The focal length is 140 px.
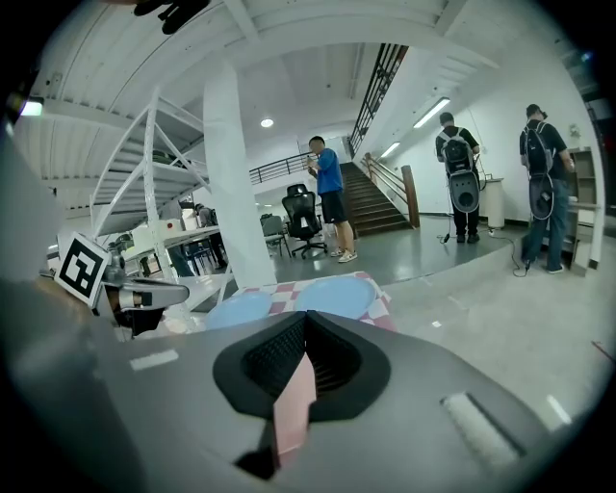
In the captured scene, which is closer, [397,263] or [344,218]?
[397,263]

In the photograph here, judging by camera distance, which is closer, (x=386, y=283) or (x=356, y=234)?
(x=386, y=283)

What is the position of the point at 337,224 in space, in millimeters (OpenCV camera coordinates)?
(361, -187, 1780)

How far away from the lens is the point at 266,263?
3.734 feet

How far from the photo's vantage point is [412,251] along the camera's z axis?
4.984 feet

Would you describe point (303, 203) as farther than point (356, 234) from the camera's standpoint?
No

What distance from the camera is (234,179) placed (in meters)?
0.903

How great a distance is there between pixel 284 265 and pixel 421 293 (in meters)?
1.790

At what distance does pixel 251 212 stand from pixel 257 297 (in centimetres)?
71.5

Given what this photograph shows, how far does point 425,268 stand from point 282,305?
1323 mm

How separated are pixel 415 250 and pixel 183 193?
254.8 centimetres

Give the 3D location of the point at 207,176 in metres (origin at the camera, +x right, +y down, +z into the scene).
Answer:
(-0.790, -0.494, 0.949)

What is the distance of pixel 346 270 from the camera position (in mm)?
1563

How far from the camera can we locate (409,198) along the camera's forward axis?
243.8 centimetres

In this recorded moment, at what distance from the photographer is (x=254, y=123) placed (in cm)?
489.1

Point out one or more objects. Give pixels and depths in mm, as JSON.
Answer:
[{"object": "staircase", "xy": [372, 197], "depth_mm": 3566}]

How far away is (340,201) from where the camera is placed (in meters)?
1.678

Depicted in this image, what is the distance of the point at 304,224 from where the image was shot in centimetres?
219.8
